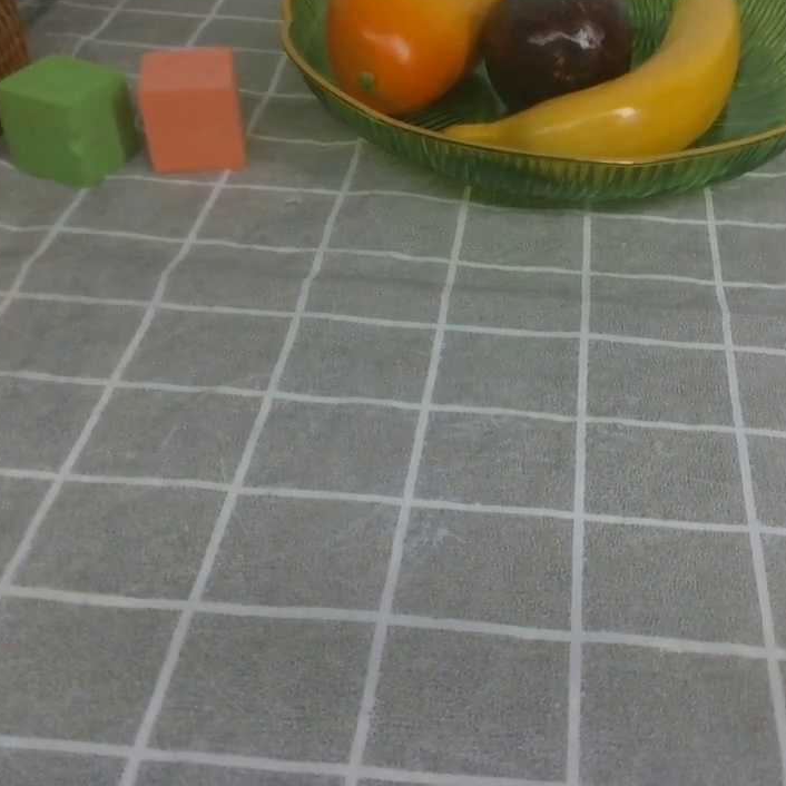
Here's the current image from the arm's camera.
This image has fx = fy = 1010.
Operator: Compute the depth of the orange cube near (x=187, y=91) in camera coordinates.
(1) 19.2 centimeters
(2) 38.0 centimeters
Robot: (2)
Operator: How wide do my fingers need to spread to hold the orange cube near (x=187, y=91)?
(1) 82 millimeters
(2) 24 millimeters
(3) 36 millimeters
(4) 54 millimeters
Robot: (3)
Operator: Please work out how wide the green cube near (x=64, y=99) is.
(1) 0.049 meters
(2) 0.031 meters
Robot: (1)
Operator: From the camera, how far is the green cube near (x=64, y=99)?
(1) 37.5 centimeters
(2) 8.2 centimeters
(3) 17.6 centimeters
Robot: (1)
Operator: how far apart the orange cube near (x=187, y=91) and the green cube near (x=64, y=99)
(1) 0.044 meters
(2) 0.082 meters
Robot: (1)
